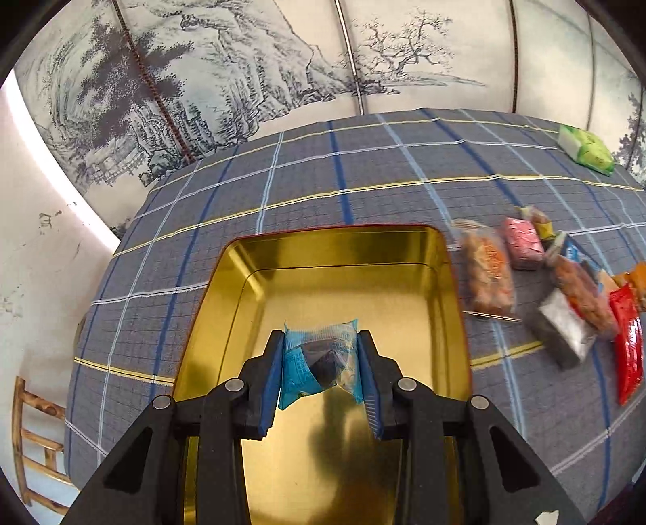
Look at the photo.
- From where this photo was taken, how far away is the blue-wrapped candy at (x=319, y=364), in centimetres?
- about 9.2 cm
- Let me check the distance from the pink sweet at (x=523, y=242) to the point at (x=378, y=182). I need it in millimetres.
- about 185 mm
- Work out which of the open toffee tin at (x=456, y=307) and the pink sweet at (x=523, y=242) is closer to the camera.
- the open toffee tin
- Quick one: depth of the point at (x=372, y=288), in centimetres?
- about 20.4 cm
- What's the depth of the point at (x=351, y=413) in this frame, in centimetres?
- about 15.0 cm
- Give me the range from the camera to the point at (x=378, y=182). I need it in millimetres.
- about 288 mm
